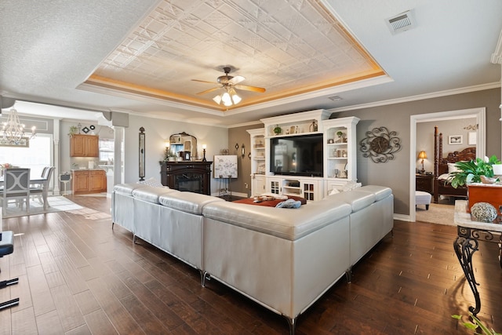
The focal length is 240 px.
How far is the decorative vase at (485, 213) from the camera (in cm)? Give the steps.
Edge pixels: (470, 212), (497, 212)
True span ≈ 20.8 cm
Apparent span = 497 − 470 = 27 px
Depth = focal length × true span / apparent span = 240 × 20.8 / 27 = 184.9 cm
